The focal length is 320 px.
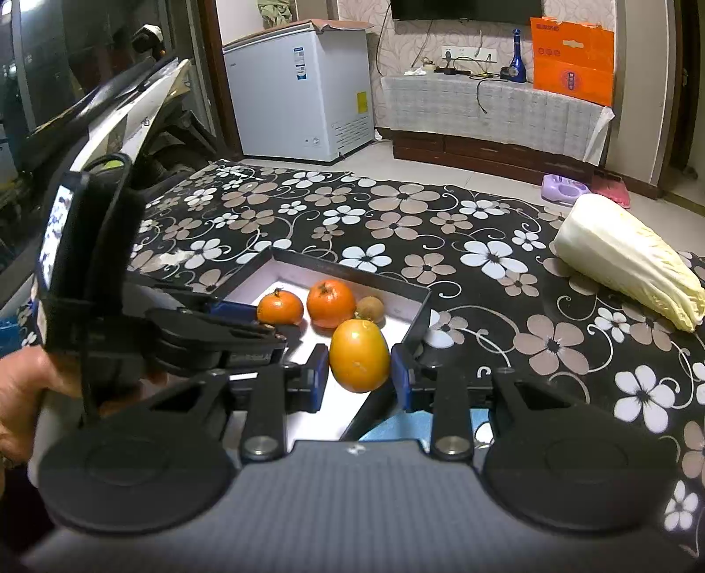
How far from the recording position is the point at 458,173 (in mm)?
1671

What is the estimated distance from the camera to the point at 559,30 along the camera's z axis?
3.112 feet

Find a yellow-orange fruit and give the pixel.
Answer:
[359, 355]

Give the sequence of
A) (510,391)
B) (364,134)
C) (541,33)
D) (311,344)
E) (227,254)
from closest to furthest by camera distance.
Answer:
(510,391) → (311,344) → (227,254) → (541,33) → (364,134)

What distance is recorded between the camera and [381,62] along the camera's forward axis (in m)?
1.912

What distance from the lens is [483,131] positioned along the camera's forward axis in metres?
1.489

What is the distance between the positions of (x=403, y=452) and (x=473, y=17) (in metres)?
2.127

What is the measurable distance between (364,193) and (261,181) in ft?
0.712

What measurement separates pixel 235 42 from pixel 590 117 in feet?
6.889

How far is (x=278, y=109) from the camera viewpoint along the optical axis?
182.2 cm

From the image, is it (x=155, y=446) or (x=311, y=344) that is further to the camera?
(x=311, y=344)

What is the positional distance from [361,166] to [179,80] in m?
1.130

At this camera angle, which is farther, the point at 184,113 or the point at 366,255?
the point at 184,113

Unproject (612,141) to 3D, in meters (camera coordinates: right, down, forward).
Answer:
(1.501, -0.766, 1.378)

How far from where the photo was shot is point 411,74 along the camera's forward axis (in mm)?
1561

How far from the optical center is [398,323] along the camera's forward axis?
28.0 cm

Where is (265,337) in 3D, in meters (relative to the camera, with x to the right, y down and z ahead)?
(-0.055, 0.039, 0.185)

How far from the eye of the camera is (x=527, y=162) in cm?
145.4
